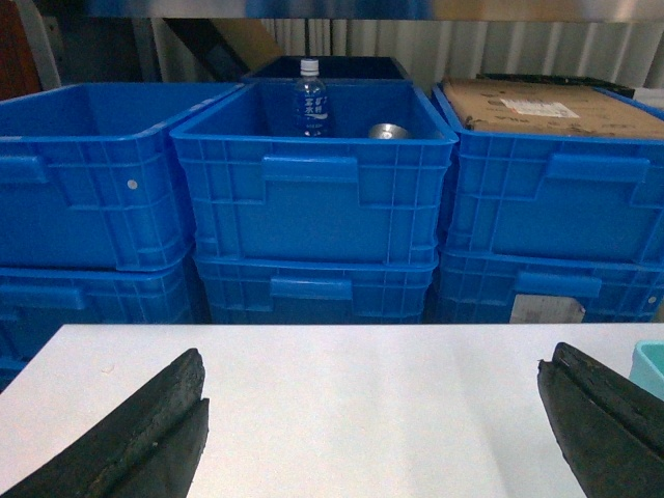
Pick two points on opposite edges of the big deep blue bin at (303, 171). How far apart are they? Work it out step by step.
Real span: about 28.7 cm
Edge pixels: (185, 169), (443, 174)
Apparent span = sqrt((443 - 185)^2 + (174 - 169)^2) = 258 px
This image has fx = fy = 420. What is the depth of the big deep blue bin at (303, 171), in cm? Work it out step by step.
Distance from the camera = focal length * real span / apparent span = 420 * 28.7 / 258 = 46.7 cm
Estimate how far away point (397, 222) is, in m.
0.49
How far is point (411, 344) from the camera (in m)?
0.47
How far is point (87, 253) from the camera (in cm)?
49.0
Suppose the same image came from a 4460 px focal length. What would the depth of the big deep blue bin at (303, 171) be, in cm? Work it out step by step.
Distance from the camera = focal length * real span / apparent span = 4460 * 28.7 / 258 = 496.1 cm
